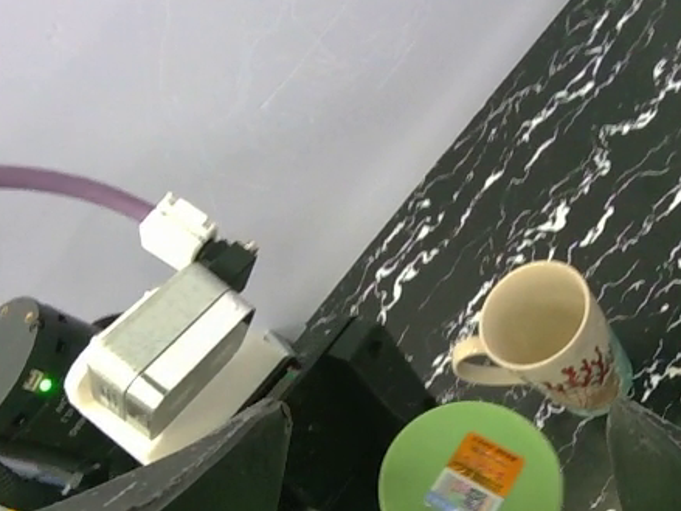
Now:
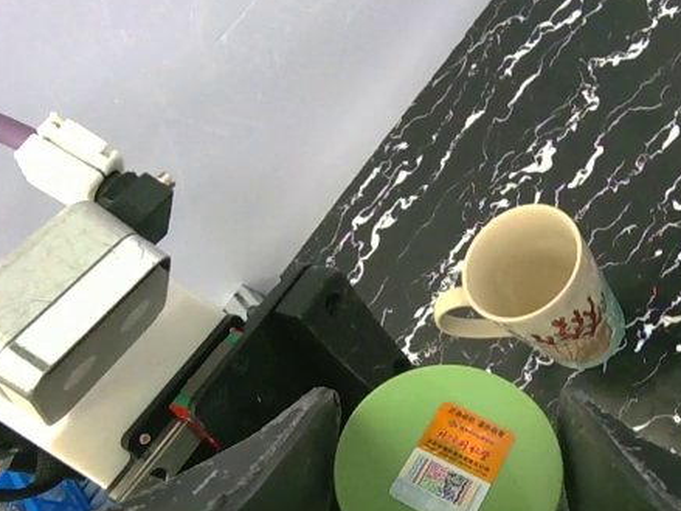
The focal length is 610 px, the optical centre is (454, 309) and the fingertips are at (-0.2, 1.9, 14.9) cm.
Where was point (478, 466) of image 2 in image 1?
[494, 484]
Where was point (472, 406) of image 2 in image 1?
[491, 435]
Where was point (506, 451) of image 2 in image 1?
[517, 473]
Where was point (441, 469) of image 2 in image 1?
[464, 485]
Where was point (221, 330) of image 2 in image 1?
[280, 368]
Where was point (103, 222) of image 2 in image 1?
[209, 281]
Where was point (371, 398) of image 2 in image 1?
[409, 427]
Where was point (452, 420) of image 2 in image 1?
[474, 446]
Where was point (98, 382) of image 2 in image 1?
[186, 407]
